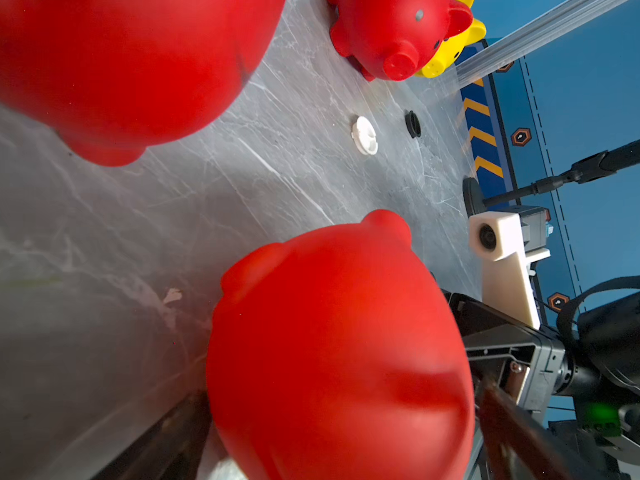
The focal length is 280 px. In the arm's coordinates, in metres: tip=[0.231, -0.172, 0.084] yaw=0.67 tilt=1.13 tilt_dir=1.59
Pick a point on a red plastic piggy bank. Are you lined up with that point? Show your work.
Red plastic piggy bank: at (391, 33)
Going straight down, the gripper lands at: (347, 404)
Offset right in the image: about 0.073 m
Offset up in the image: about 0.253 m
Image right, in the arm's axes = (cos(yaw), sin(yaw)) = (cos(0.67), sin(0.67)) = (0.784, 0.621)
Image up, in the arm's axes = (-sin(yaw), cos(yaw)) = (-0.621, 0.784)
Move = offset right * image right + offset up * image up = 0.073 * (0.784, 0.621) + 0.253 * (-0.621, 0.784) = (-0.100, 0.244) m
Goal = tip + move = (0.231, -0.172) + (-0.100, 0.244) = (0.131, 0.072) m
Length of the move = sqrt((-0.100)^2 + 0.244^2) = 0.264 m
Lined up (within 0.02 m)? 0.264 >= 0.02, so no
